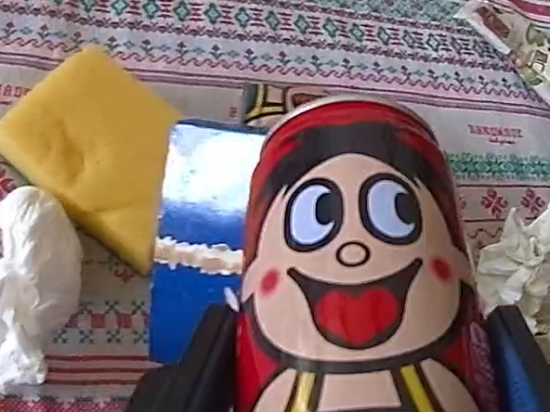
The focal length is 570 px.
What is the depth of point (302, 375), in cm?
8.5
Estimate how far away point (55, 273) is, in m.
0.18
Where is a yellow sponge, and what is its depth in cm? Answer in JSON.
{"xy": [88, 134], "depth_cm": 20.9}
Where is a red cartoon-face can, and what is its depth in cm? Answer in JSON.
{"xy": [367, 410], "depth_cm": 8.0}
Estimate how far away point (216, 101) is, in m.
0.28
